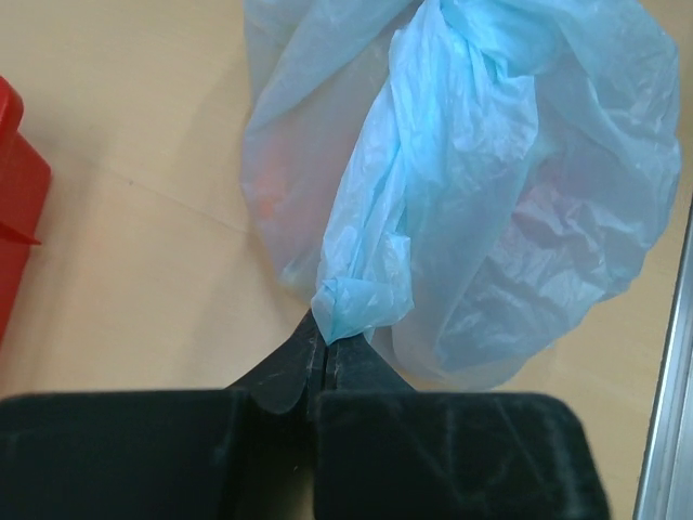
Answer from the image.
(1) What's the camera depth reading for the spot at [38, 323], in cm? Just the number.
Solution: 26.0
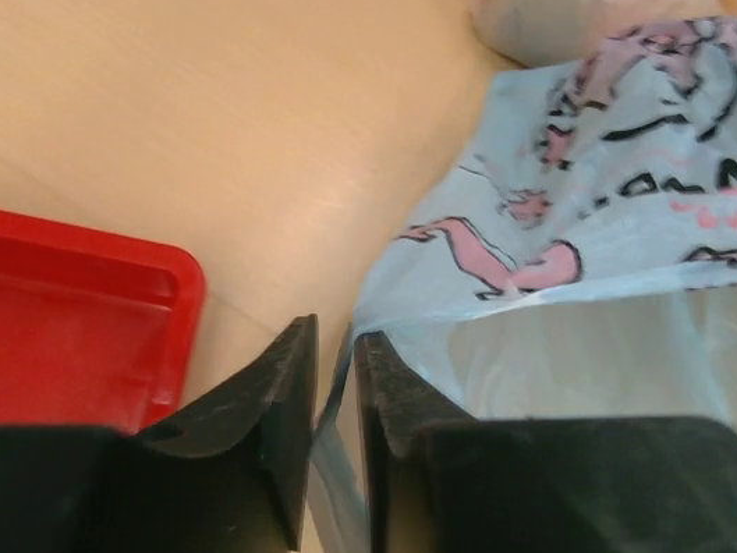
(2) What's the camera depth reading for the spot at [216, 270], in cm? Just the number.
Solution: 34.3
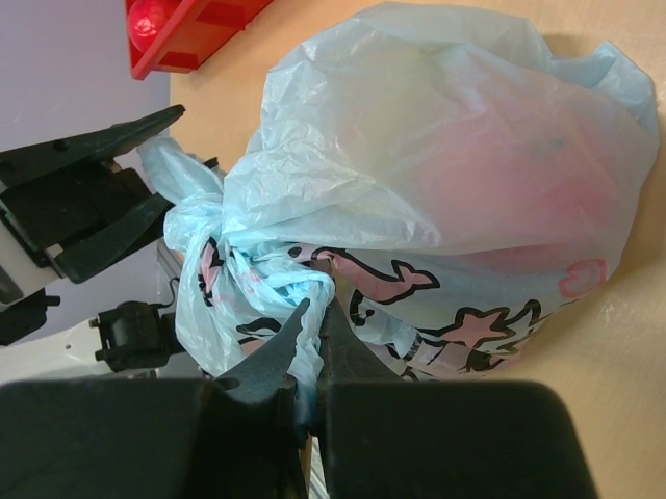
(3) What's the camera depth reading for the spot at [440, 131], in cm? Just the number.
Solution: 14.9
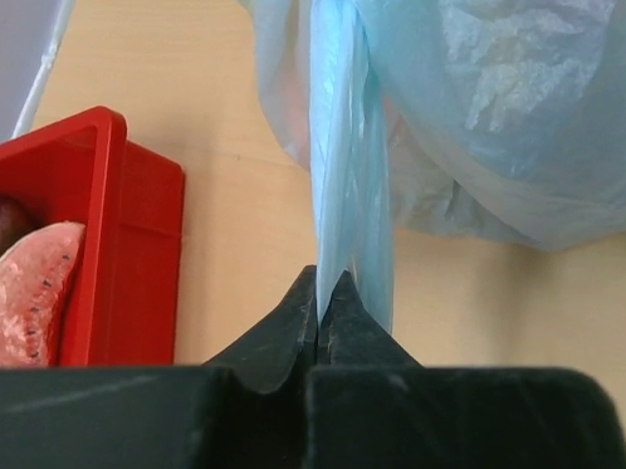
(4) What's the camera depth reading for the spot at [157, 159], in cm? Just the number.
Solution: 35.6
